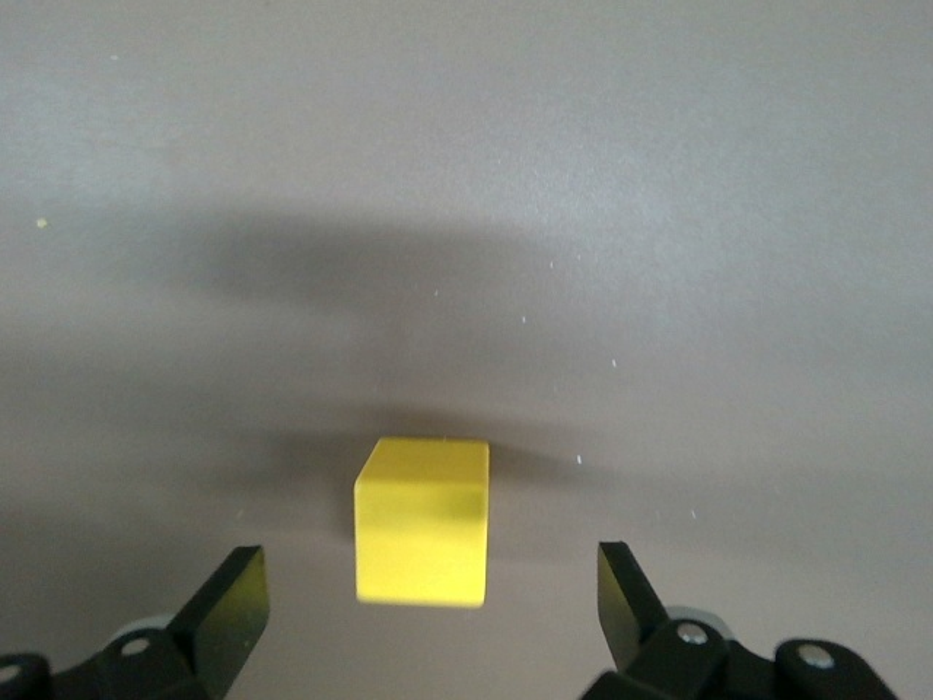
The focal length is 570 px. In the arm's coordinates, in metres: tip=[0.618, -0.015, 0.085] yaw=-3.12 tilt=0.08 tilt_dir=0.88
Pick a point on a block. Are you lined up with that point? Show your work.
Block: pixel (423, 489)
Where the gripper would land: (445, 495)
Offset right in the picture ~ -0.008 m
Offset up in the picture ~ 0.003 m
Picture right, in the arm's axes = (cos(yaw), sin(yaw)) = (cos(-3.12), sin(-3.12)) = (-1.000, -0.022)
Picture up, in the arm's axes = (-sin(yaw), cos(yaw)) = (0.022, -1.000)
Move = offset right * picture right + offset up * picture up = -0.008 * (-1.000, -0.022) + 0.003 * (0.022, -1.000) = (0.008, -0.003) m
Target = tip + move = (0.618, -0.015) + (0.008, -0.003) = (0.626, -0.018) m
Length of the move = sqrt(0.008**2 + (-0.003)**2) = 0.009 m
Lined up (within 0.02 m)? 0.009 < 0.02, so yes
